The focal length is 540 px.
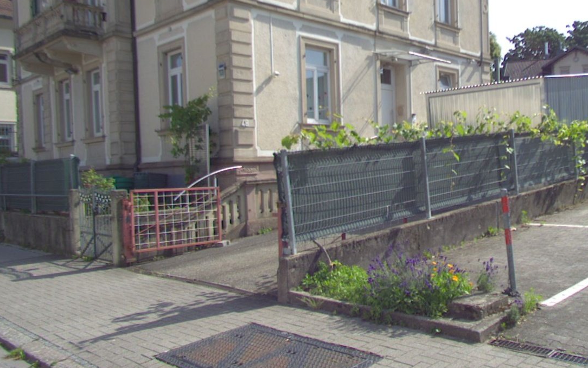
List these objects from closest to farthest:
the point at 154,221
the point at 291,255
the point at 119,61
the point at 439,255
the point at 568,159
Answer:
the point at 439,255
the point at 291,255
the point at 568,159
the point at 154,221
the point at 119,61

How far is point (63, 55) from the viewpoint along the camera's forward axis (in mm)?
17625

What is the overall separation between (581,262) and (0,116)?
29065 millimetres

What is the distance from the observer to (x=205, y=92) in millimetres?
13517

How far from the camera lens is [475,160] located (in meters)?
8.31

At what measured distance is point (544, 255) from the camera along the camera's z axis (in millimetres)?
6340

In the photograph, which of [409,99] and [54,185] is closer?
[54,185]

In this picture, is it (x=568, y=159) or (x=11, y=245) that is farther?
(x=11, y=245)

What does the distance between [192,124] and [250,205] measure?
297 cm

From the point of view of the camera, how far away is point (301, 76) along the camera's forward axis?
1402 centimetres

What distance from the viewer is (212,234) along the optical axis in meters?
10.2

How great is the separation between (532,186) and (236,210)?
5547mm

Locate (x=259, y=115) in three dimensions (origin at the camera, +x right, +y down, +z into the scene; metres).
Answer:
(-0.77, -1.58, 13.17)

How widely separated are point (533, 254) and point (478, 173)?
216 cm

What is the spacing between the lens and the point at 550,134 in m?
9.21

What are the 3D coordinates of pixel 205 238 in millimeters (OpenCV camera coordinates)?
(-1542, 947, 10105)

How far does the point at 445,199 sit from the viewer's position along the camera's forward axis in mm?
7809

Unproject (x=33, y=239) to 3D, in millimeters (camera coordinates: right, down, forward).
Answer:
(-5340, 1125, 12258)

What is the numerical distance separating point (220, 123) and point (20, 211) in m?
4.96

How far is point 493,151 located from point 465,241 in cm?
184

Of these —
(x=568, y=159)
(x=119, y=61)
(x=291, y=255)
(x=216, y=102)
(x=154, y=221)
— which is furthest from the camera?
(x=119, y=61)

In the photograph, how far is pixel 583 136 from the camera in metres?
9.75

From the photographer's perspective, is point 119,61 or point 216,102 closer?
point 216,102
